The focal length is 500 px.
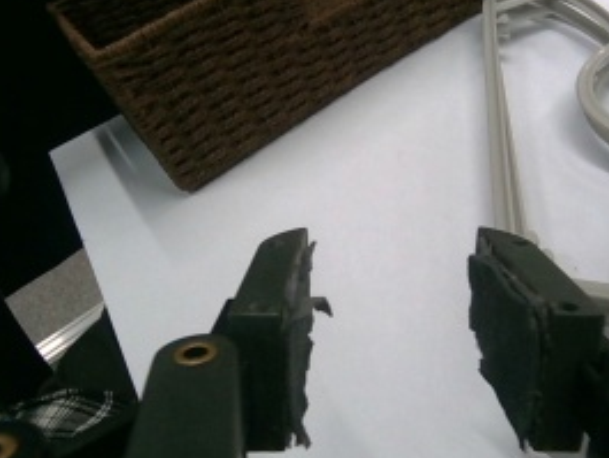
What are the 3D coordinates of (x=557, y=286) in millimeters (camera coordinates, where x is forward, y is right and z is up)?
(75, 40, -9)

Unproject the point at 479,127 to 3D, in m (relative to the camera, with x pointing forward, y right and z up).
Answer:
(0.343, 0.123, 0.071)

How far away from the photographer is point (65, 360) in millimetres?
456

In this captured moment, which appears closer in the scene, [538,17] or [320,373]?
[320,373]

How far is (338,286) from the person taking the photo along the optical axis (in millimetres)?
289

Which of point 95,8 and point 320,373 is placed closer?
point 320,373

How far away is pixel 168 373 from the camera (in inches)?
2.70

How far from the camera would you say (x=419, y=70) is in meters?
0.425

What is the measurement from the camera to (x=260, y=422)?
0.259 ft

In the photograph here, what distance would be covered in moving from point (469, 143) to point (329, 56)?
146 mm

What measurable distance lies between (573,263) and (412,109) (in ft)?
0.629

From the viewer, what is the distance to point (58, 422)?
396 millimetres

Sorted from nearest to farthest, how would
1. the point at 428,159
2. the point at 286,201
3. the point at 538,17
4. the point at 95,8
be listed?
the point at 428,159
the point at 286,201
the point at 538,17
the point at 95,8

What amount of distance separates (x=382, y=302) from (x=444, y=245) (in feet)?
0.165

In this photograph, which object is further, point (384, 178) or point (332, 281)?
point (384, 178)

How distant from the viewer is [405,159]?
348mm

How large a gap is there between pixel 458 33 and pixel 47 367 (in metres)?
0.543

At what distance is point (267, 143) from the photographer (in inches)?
16.72

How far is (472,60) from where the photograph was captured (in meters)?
0.407

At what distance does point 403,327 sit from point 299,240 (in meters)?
0.157

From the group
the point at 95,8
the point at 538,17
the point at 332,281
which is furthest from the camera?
the point at 95,8

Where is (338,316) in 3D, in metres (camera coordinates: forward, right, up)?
(0.274, 0.019, -0.048)
